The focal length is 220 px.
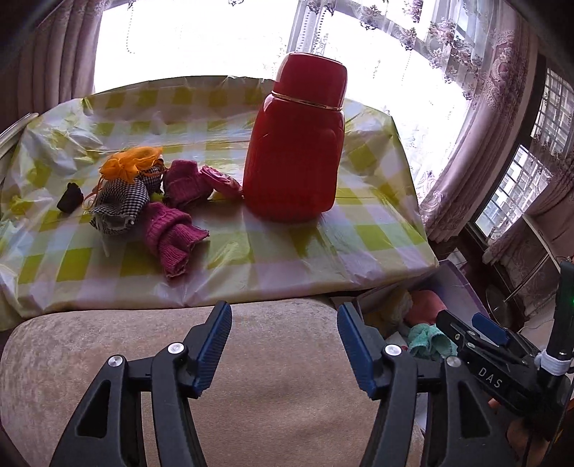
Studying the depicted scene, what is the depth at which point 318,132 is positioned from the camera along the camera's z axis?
22.5 centimetres

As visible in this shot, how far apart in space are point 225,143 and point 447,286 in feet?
2.05

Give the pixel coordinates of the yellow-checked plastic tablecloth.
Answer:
(323,244)

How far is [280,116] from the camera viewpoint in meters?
0.22

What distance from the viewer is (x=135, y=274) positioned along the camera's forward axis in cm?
21.3

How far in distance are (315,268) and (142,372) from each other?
22.9cm

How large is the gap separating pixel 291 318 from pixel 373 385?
13.4 centimetres

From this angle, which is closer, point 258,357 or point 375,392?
point 375,392

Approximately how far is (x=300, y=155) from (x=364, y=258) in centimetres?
16.5

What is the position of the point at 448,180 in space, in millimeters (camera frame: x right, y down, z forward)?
(936, -380, 949)

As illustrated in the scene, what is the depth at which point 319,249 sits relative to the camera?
0.965 ft

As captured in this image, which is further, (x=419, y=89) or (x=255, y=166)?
(x=419, y=89)

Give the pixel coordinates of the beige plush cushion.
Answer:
(273, 359)

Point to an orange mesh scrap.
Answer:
[129, 163]

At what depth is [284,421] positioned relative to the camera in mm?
115

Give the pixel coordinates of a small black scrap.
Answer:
(70, 198)

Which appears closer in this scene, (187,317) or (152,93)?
(187,317)

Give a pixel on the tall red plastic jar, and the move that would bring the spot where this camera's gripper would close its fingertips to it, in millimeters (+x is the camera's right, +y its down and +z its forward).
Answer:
[294, 158], offset (14, -140, 116)

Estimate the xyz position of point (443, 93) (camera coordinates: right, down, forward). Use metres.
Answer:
(0.792, -0.762, 0.666)

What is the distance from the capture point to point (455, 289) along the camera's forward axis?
0.38 metres

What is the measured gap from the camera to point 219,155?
17.23 inches

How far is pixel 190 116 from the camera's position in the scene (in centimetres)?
51.1
